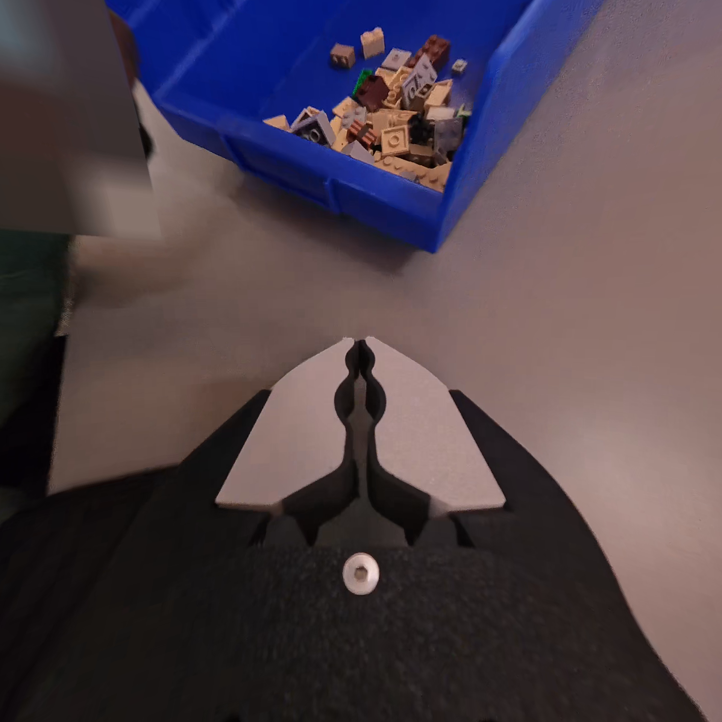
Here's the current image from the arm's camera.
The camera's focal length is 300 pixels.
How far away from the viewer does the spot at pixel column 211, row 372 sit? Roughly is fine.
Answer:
0.19 metres
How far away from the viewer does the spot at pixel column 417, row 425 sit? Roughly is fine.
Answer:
0.08 metres
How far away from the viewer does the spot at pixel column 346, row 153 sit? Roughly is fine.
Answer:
0.18 metres
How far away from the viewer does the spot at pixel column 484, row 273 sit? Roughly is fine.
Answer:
0.18 metres
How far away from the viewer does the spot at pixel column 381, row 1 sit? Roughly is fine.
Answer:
0.24 metres
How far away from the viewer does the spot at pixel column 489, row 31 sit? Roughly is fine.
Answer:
0.22 metres
